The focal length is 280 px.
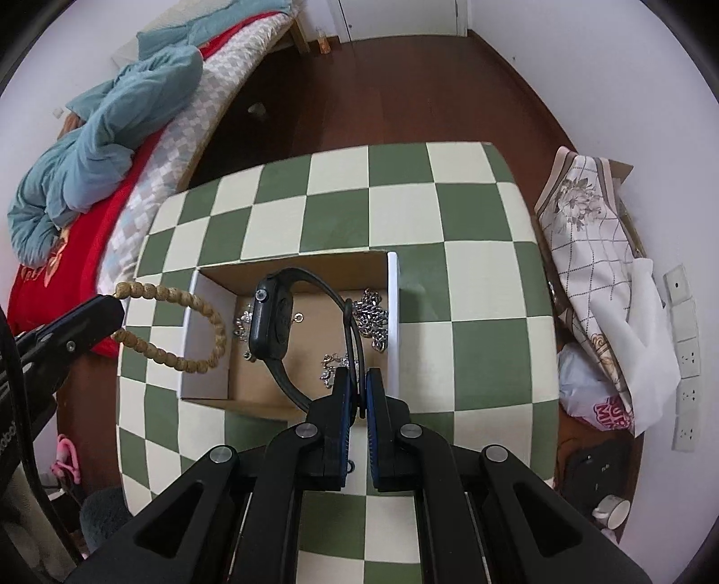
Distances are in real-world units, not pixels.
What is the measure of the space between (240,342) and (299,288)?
88 mm

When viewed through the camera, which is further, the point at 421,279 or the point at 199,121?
the point at 199,121

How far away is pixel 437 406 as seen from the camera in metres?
0.23

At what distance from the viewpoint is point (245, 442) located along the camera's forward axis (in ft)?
0.81

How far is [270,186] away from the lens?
0.34 meters

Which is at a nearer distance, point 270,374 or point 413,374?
point 413,374

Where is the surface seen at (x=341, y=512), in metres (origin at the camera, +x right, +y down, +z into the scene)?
(-0.015, 0.197, 0.211)

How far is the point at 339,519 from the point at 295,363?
16.4cm

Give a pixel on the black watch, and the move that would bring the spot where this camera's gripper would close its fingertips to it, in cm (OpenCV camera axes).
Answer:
[272,324], offset (-3.9, -2.8, -0.9)

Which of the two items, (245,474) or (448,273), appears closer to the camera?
(245,474)

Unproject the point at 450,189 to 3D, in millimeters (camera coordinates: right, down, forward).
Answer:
(107, -133, 286)

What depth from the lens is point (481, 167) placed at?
28.9 cm

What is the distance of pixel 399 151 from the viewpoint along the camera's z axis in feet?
1.04

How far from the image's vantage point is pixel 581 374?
478mm

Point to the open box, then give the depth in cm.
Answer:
(393, 310), 18.4 cm

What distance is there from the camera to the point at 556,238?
49.2cm

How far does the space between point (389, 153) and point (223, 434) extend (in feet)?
1.28

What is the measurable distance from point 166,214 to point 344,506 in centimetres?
50.5

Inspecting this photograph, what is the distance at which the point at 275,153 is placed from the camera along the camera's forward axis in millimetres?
1018

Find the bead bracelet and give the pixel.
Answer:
(197,333)
